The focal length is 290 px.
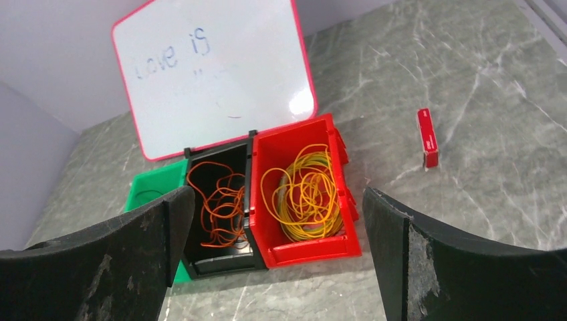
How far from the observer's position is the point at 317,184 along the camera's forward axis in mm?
408

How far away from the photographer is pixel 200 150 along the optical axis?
0.564 metres

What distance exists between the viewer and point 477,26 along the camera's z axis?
1.505ft

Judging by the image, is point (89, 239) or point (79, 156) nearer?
point (89, 239)

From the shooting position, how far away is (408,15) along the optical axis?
53.9 cm

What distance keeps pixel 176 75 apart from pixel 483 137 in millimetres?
515

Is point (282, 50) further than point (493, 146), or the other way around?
point (282, 50)

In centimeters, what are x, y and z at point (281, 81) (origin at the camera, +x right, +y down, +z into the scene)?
(-1.2, -12.3, 45.7)

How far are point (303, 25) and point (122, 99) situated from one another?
54.0 cm

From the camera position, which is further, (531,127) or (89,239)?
(531,127)

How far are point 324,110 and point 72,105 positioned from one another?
756 millimetres

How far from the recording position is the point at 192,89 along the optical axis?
0.539m

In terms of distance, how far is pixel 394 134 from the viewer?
1.387 ft

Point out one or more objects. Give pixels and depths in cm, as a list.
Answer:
- small red block (426, 137): 35.7 cm

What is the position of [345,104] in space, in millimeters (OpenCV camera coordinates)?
(96, -92, 492)

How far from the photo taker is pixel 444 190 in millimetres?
353

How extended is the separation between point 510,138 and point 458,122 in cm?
6.2

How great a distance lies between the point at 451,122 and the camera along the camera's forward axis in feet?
1.294
